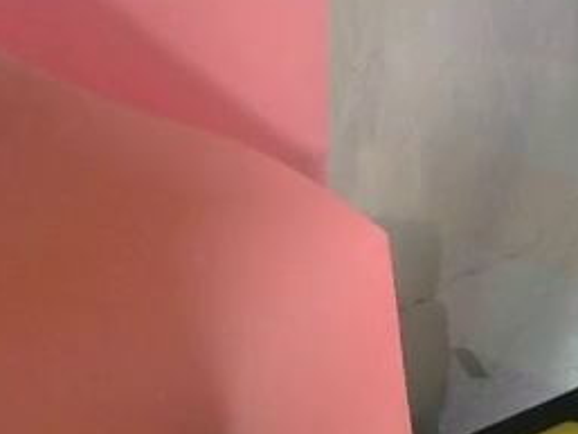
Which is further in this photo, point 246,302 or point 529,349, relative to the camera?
point 529,349

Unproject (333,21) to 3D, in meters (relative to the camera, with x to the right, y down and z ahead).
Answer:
(0.005, -0.022, 0.101)

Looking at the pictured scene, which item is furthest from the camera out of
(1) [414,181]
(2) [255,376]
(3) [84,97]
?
(1) [414,181]

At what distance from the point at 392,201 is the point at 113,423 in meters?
0.06

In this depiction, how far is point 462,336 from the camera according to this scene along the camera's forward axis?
155 mm

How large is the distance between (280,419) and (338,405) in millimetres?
10

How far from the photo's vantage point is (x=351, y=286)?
10.2 centimetres

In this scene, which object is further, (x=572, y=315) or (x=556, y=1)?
(x=572, y=315)

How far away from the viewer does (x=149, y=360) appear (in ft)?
0.27

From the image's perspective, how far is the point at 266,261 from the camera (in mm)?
90

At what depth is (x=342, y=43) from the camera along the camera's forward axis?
0.10 metres

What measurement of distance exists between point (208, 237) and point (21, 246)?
0.065ft

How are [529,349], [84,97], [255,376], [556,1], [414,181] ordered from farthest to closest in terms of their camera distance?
[529,349] > [556,1] > [414,181] > [255,376] > [84,97]

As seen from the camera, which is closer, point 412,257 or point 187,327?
point 187,327

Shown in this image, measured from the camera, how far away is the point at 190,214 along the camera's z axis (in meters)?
0.08

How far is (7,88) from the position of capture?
6.5 cm

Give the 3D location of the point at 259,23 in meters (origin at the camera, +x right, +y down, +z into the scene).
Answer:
(-0.003, -0.019, 0.088)

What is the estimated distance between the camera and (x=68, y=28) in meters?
0.07

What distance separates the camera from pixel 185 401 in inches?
3.38

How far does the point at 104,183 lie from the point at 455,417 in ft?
0.36

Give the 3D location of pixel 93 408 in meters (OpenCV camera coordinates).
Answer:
(-0.018, 0.017, 0.079)

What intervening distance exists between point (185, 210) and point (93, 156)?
0.039ft

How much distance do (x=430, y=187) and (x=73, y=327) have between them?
0.229 ft
